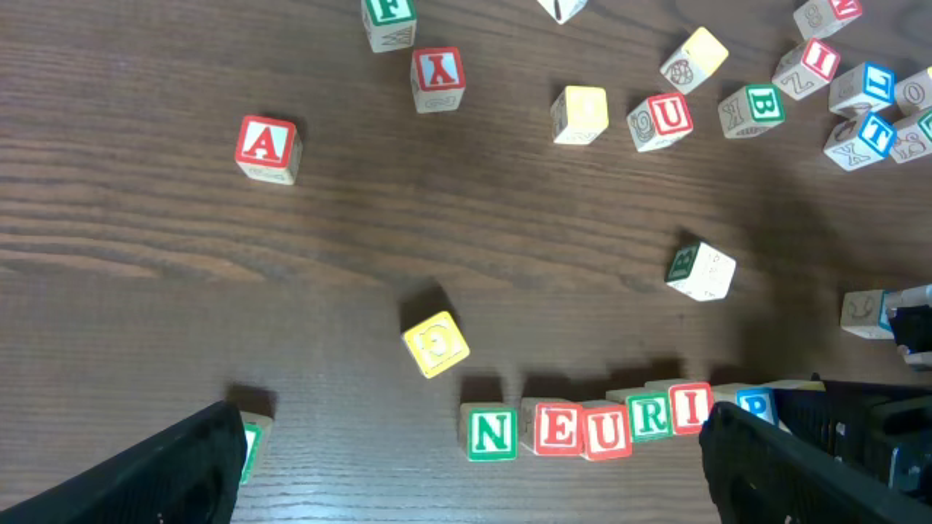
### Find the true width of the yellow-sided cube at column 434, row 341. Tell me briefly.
Around 0.030 m across.

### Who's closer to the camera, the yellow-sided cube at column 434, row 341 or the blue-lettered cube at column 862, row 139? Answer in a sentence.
The yellow-sided cube is closer to the camera.

